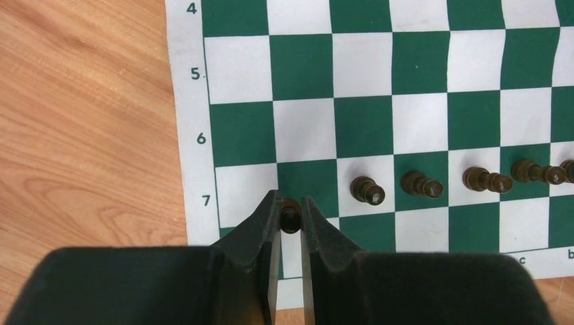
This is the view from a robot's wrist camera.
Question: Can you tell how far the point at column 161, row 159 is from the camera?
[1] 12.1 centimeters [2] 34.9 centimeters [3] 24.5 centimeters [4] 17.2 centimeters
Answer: 4

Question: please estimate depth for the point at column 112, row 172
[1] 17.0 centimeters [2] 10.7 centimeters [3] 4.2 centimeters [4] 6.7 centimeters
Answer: 1

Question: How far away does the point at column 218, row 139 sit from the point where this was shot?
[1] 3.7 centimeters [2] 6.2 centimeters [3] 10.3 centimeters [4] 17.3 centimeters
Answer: 4

